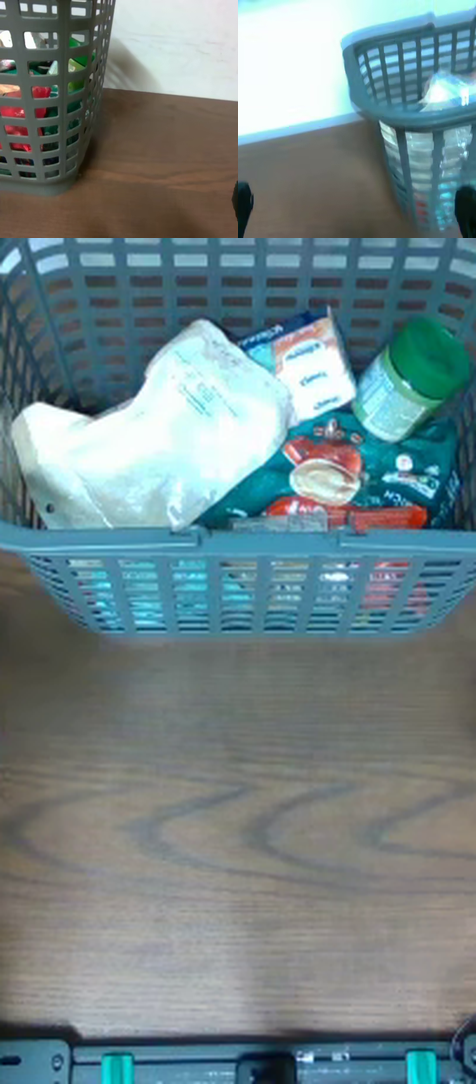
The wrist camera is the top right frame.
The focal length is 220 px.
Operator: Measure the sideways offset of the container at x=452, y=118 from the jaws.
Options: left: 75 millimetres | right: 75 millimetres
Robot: right: 75 millimetres
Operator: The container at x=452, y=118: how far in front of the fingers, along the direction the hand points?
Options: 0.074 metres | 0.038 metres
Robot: 0.074 metres
